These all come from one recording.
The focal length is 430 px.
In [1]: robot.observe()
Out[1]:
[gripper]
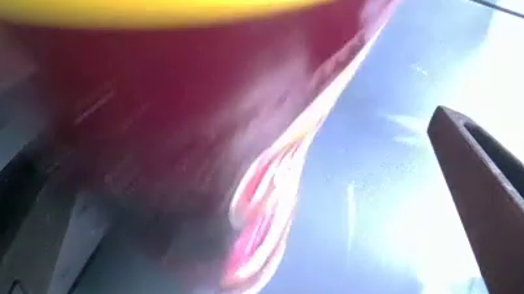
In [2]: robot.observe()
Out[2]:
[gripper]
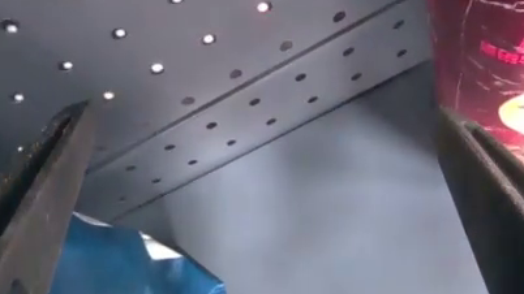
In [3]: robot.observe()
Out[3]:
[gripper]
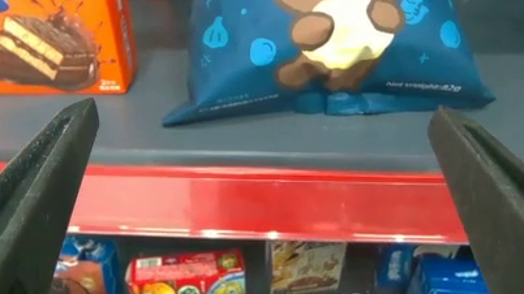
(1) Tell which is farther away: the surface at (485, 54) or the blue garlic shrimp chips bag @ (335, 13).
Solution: surface at (485, 54)
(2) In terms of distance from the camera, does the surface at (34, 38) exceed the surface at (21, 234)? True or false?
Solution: true
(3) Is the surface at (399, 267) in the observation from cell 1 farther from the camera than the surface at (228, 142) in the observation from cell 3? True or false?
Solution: false
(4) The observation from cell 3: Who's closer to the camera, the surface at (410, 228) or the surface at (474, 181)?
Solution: surface at (474, 181)
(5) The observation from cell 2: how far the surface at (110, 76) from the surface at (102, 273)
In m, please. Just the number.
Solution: 0.080
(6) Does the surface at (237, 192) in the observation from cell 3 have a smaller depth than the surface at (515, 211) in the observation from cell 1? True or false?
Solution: false
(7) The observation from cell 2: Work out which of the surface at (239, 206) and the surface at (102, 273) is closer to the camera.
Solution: surface at (102, 273)
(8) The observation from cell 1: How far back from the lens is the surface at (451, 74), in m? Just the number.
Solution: 0.266
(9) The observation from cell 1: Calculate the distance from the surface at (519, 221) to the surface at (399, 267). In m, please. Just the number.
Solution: 0.140
